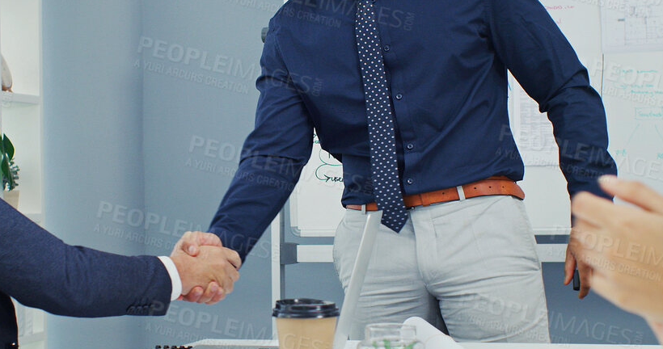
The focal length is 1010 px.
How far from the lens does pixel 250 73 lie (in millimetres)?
3616

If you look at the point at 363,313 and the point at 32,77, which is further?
the point at 32,77

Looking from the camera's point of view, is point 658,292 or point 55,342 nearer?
point 658,292

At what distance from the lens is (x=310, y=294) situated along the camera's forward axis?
3521 mm

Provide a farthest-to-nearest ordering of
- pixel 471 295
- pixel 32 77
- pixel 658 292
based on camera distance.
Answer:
pixel 32 77 > pixel 471 295 > pixel 658 292

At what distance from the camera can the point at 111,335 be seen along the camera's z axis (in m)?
3.57

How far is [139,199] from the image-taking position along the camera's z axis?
3707 mm

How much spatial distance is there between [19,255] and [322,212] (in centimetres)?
175

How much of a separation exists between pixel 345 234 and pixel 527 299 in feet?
1.43

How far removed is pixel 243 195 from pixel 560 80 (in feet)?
2.46

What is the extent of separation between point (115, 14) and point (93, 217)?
0.73 m

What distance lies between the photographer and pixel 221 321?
3664mm

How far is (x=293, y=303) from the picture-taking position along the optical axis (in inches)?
53.4

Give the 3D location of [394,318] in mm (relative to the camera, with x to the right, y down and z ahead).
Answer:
(134, 309, 2165)

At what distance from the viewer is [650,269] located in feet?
2.23

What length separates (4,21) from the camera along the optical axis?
3.42 meters

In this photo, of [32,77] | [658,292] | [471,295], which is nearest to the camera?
[658,292]

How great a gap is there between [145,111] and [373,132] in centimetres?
173

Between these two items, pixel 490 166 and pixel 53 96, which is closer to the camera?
pixel 490 166

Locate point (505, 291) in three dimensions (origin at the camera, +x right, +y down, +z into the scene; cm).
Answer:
(36, 25, 214)

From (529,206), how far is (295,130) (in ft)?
3.44

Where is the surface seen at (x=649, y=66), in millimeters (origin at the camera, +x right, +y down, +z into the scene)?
(936, -318, 3043)

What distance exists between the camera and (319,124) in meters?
2.36
